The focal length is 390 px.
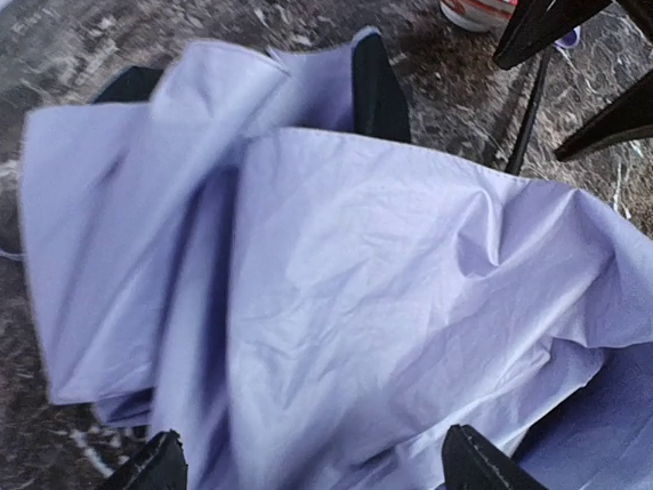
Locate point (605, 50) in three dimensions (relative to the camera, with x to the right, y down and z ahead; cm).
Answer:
(29.8, -20.3, 30.7)

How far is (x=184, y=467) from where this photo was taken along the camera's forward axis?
93 millimetres

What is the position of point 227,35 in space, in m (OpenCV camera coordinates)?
(-0.070, -0.152, 0.250)

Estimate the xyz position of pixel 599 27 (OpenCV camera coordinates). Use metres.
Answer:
(0.313, -0.243, 0.321)

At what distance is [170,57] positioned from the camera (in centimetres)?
24.0

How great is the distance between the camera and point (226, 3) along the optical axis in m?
0.263

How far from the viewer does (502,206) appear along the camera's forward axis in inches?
4.33

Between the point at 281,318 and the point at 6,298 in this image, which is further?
the point at 6,298

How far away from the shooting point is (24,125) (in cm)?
21.3

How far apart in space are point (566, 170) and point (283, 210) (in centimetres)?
23.7

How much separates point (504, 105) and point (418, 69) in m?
0.068

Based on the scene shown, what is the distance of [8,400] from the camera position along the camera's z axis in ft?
0.520

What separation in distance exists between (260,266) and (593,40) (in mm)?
426

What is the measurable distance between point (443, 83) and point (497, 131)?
5.1cm

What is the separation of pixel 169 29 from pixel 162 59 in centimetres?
3.5

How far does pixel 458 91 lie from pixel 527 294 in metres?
0.193

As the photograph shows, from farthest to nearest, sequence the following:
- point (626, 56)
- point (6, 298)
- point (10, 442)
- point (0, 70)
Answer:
1. point (626, 56)
2. point (0, 70)
3. point (6, 298)
4. point (10, 442)

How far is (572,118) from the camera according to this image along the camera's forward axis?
0.861ft

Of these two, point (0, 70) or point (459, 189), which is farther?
point (0, 70)

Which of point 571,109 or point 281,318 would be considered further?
point 571,109

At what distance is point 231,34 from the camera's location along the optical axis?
25.1cm

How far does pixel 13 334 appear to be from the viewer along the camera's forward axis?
17.1 cm

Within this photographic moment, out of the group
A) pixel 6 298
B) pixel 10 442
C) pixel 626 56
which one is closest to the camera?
pixel 10 442
